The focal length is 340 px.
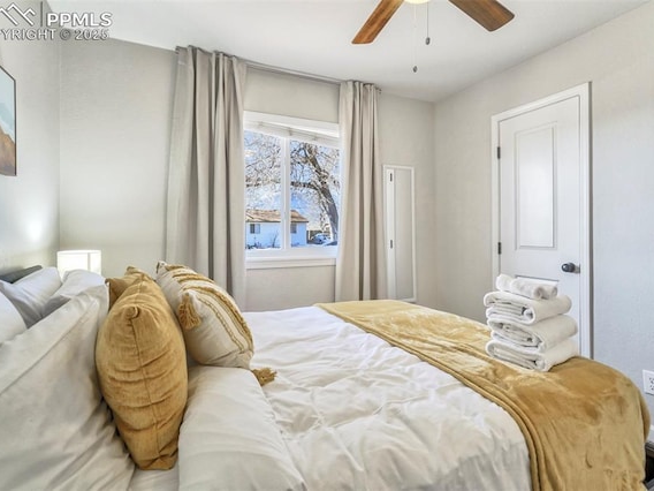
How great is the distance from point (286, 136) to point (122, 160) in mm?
1332

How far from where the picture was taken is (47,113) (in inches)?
85.2

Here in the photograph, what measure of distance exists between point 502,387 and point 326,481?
0.64 meters

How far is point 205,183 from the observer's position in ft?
8.91

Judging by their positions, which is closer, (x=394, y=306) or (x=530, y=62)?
(x=394, y=306)

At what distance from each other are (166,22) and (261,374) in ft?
8.08

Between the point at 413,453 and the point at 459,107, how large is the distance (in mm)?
3419

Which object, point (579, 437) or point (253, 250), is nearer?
point (579, 437)

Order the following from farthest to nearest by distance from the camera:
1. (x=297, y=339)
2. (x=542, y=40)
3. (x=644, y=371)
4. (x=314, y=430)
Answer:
1. (x=542, y=40)
2. (x=644, y=371)
3. (x=297, y=339)
4. (x=314, y=430)

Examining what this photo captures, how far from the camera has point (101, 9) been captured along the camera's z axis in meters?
2.27

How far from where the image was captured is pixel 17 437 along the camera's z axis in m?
0.58

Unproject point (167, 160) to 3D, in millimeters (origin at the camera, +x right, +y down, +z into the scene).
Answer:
(-1256, -668, 2751)

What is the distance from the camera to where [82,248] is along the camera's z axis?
255cm

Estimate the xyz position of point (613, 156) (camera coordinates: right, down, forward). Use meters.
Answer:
(1.89, -0.59, 2.21)

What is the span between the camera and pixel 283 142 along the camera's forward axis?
322 centimetres

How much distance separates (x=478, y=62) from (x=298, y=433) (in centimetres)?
313

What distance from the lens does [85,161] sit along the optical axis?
2.54 m

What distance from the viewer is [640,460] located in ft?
3.46

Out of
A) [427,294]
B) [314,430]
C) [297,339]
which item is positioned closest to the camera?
[314,430]

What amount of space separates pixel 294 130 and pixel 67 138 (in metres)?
1.72

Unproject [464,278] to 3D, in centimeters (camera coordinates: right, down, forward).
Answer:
(138, 33, 340)

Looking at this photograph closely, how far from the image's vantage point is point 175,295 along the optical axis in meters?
1.19

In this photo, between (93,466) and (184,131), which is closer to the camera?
(93,466)
